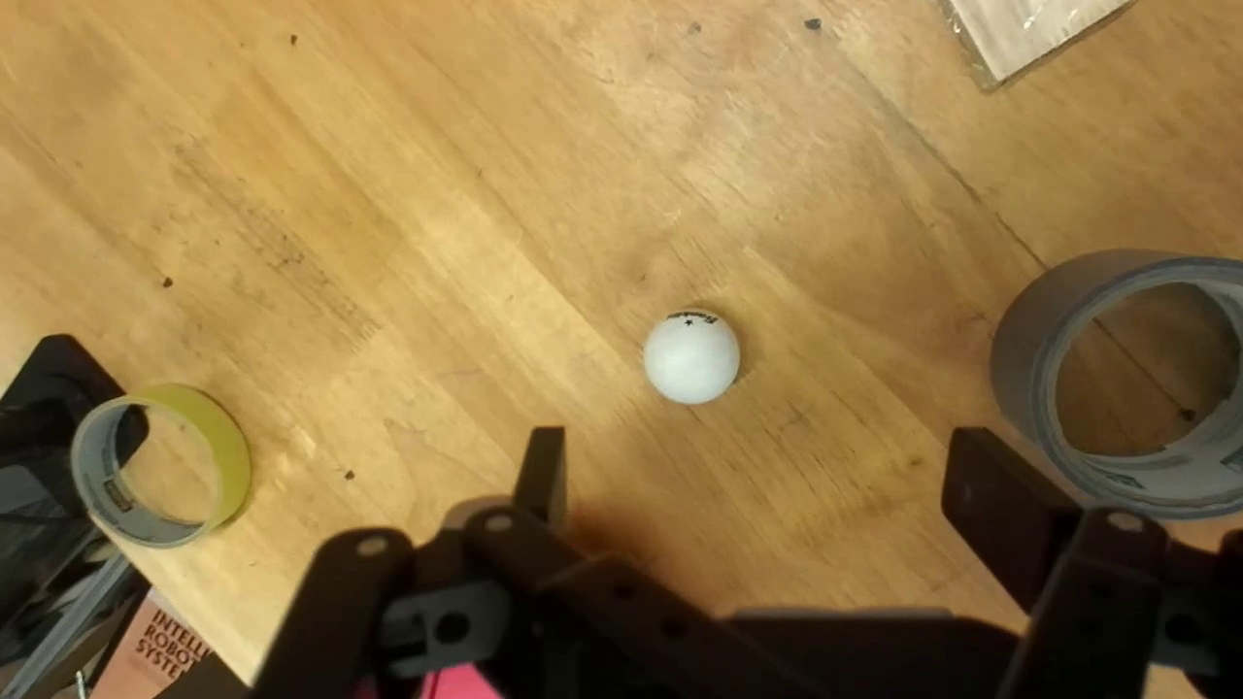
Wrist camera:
(1) how wide is the white ball, more than 8 cm? Write 1 for yes and 0 for no.
Solution: 0
(2) Tell me the distance between the camera and the white ball.
Solution: 28.2 cm
